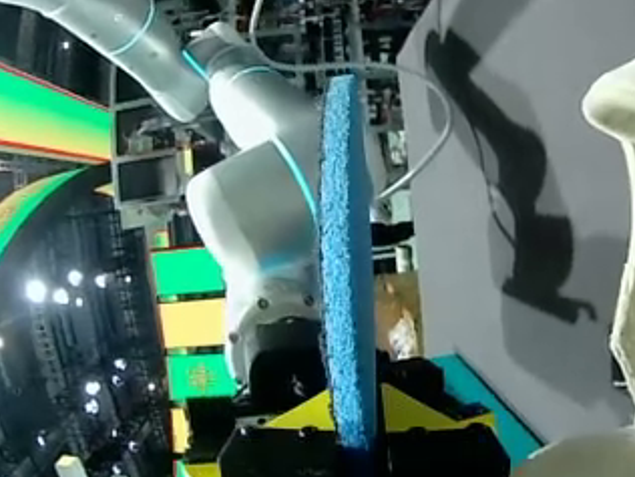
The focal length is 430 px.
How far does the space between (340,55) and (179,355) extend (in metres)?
6.12

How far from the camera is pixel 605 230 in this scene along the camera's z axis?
0.27 metres

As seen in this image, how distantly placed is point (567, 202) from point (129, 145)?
234.3 cm

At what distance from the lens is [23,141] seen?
13.581 ft

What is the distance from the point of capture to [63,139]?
4.88 m

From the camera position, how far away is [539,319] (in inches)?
15.52

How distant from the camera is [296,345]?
23.4 cm

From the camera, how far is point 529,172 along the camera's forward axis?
39.0cm

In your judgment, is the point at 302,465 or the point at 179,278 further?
the point at 179,278

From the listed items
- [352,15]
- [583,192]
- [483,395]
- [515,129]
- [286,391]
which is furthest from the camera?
[352,15]

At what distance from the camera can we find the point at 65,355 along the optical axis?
5.27m

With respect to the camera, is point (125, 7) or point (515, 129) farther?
point (125, 7)

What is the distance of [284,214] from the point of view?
1.163 ft

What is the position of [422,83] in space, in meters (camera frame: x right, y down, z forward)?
(0.186, -0.282, 0.721)

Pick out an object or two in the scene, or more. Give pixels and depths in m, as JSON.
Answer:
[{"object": "insole", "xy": [340, 274], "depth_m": 0.081}]

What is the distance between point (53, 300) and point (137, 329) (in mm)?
1940

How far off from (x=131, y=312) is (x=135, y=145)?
213.15 inches

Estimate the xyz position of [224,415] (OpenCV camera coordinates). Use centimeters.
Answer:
(-4.9, 8.7, 19.6)
